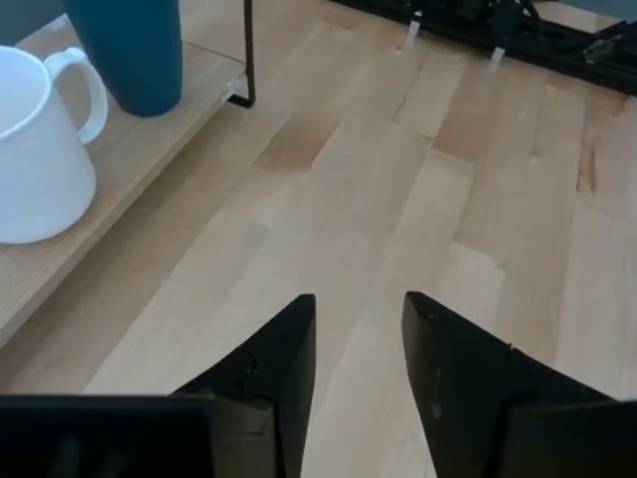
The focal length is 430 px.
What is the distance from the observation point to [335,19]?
0.565 metres

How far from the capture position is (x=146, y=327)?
0.981 ft

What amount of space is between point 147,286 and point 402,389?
0.198 m

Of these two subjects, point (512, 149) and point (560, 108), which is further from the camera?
point (560, 108)

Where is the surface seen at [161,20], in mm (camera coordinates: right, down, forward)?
(-105, -146, 286)

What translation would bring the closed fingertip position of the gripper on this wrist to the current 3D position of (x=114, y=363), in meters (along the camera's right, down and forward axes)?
(-0.145, 0.062, 0.173)

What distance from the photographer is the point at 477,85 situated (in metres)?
0.509

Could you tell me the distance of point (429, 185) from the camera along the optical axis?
40.6 cm

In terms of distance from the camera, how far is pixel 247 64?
1.332ft

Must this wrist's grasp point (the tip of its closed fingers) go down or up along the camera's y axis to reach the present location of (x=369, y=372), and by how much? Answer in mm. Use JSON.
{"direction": "down", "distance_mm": 72}

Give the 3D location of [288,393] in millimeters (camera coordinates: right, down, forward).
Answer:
(-5, 26, 70)

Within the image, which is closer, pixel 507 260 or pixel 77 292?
pixel 77 292

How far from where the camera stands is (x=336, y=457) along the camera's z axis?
0.263 metres

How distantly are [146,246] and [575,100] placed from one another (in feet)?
1.659

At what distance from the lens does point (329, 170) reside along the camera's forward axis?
40.4 centimetres

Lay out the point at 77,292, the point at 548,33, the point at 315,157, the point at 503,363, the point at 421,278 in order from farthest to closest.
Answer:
the point at 548,33 → the point at 315,157 → the point at 421,278 → the point at 77,292 → the point at 503,363

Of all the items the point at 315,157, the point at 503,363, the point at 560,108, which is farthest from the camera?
the point at 560,108

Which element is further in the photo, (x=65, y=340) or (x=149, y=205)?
(x=149, y=205)

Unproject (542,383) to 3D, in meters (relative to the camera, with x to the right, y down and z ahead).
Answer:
(0.033, 0.021, 0.062)

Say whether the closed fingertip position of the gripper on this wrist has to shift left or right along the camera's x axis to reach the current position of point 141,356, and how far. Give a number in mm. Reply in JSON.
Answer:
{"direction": "left", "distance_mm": 129}

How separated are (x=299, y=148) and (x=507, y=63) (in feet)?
1.042

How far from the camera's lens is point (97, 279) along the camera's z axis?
31.6cm

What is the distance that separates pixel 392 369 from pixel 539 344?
0.385ft

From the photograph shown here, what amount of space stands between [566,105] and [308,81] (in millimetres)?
303

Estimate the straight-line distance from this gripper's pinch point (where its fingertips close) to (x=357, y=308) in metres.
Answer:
0.218

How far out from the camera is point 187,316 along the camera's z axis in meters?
0.307

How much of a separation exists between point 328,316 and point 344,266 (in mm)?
47
